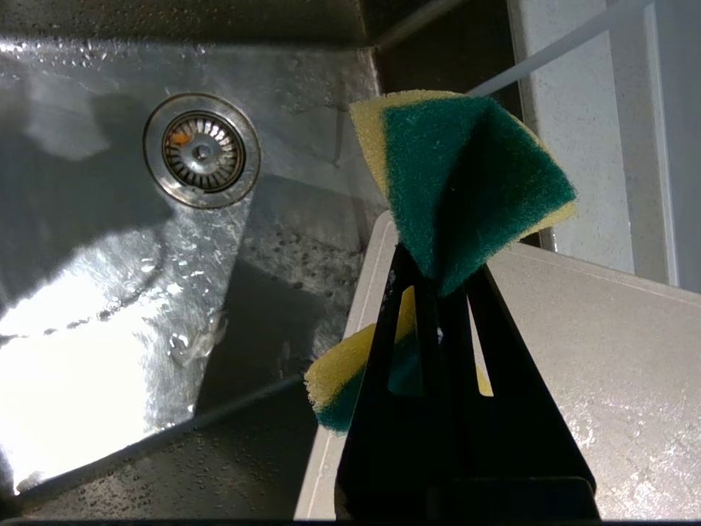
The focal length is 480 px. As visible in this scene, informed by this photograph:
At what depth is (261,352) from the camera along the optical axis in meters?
0.549

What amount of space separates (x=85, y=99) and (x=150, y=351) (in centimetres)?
24.5

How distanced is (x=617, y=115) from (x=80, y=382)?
2.117 feet

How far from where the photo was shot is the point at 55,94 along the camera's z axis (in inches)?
17.61

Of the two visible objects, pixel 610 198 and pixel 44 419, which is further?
pixel 610 198

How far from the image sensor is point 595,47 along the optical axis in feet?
1.779

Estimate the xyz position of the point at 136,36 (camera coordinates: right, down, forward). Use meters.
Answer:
(-0.198, -0.212, 0.465)

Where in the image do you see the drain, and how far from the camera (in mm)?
(202, 150), 521 mm

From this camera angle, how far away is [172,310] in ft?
1.650

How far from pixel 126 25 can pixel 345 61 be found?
0.830ft

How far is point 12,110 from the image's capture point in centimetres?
43.2

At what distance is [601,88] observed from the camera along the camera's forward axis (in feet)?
1.799

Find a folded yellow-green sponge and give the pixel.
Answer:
[459, 169]

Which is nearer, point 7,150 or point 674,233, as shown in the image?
point 7,150

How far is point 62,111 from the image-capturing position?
0.451 m

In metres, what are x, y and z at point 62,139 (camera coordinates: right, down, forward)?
(-0.258, -0.111, 0.453)

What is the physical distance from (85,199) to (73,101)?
88 mm

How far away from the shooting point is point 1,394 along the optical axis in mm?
434
